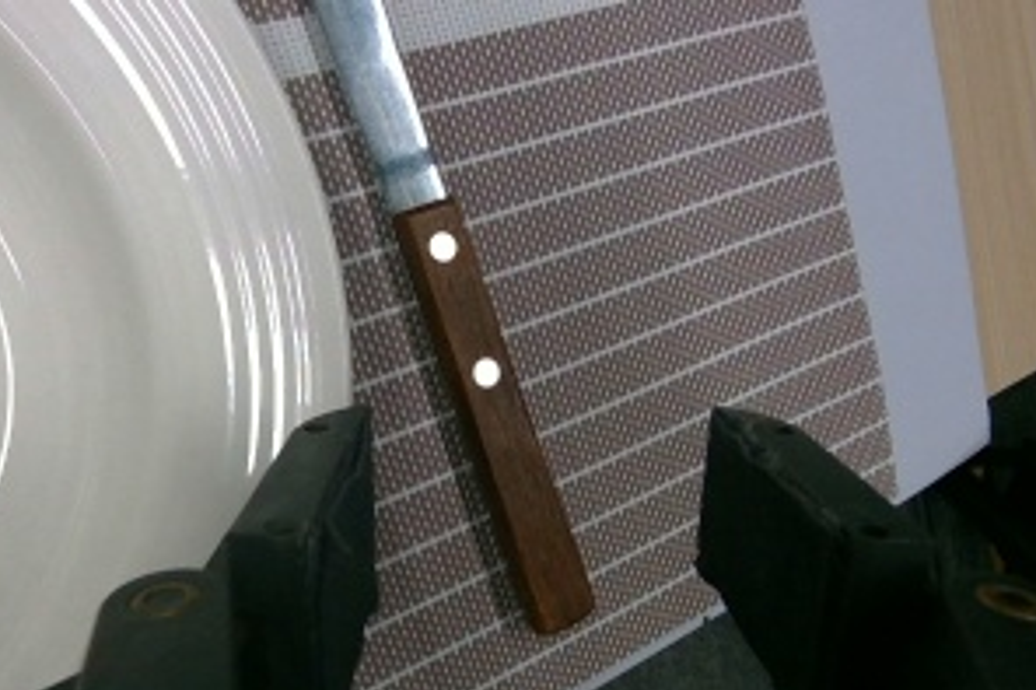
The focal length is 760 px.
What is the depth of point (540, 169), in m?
0.173
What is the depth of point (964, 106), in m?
0.243
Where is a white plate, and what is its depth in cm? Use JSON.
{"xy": [40, 313], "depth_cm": 12.7}
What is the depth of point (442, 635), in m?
0.174
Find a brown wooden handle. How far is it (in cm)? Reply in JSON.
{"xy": [530, 516], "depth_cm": 16.8}
